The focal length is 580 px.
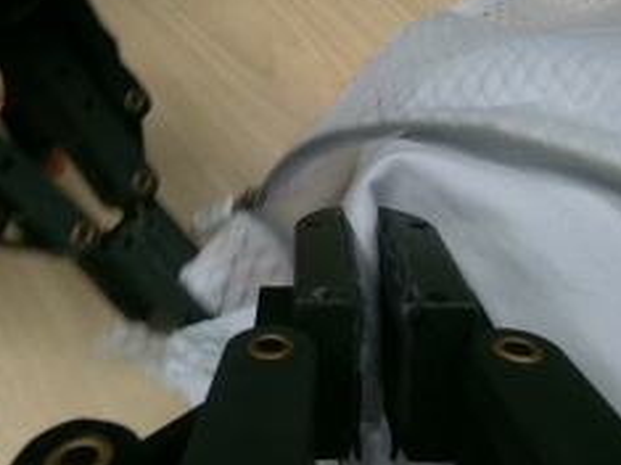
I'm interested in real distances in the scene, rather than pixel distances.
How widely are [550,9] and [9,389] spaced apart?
0.950ft

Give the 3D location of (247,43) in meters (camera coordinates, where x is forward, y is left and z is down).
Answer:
(0.270, 0.030, -0.090)

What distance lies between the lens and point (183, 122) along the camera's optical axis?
0.246 m

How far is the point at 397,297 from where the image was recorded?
79 millimetres

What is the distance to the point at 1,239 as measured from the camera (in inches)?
5.43

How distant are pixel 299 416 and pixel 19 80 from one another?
12.7 cm

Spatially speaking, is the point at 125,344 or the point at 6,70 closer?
the point at 6,70

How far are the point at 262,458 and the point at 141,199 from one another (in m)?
0.115

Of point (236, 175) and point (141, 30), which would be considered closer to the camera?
point (236, 175)

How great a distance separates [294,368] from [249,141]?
0.608 ft

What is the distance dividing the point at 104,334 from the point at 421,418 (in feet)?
0.498

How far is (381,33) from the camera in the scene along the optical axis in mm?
274

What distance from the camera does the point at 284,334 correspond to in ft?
0.237

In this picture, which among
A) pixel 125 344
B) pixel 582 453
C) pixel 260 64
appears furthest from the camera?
pixel 260 64

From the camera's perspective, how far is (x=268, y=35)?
0.894 ft

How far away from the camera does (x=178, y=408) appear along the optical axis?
188 mm

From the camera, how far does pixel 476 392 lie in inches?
2.60

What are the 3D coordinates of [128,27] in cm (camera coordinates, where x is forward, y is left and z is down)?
(27.4, 8.9, -10.0)

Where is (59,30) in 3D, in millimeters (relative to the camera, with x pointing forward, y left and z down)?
(145, 65, -52)

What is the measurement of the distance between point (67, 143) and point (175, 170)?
83 millimetres

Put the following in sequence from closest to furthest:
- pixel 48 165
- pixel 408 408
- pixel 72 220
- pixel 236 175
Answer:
pixel 408 408, pixel 72 220, pixel 48 165, pixel 236 175

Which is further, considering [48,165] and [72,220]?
[48,165]

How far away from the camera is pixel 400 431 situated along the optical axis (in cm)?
7.7
